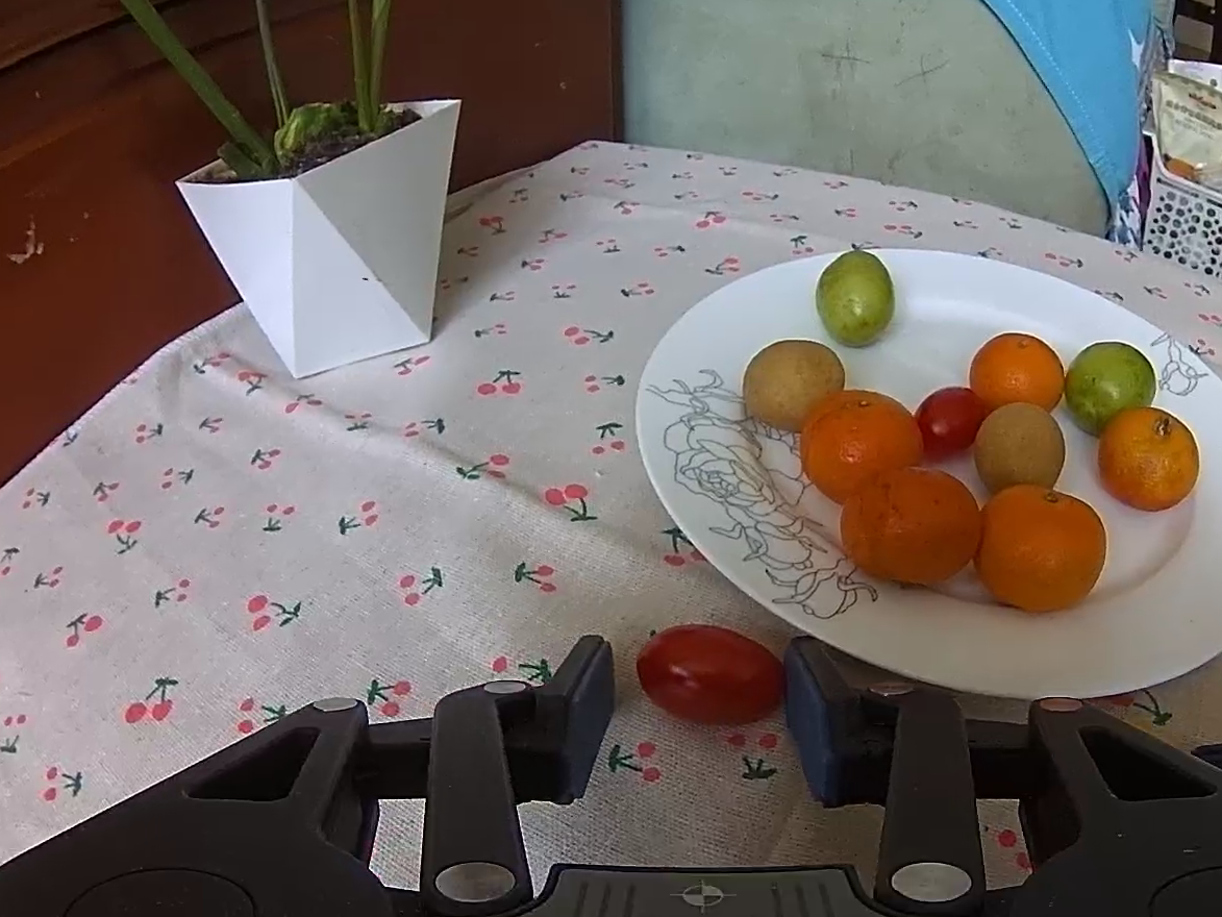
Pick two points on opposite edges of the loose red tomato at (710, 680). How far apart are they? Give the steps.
Real span ≈ 2.1 cm
Edge pixels: (710, 625), (710, 725)
Span in pixels = 725 - 625 = 100 px
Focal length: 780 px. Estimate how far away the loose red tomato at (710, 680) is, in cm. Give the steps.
Distance from the camera = focal length · real span / span in pixels = 780 · 2.1 / 100 = 16.4 cm
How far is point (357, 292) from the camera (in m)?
0.249
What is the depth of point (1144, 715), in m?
0.154
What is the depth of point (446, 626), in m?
0.178
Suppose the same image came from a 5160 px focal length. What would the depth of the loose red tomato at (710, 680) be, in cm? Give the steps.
Distance from the camera = focal length · real span / span in pixels = 5160 · 2.1 / 100 = 108.4 cm
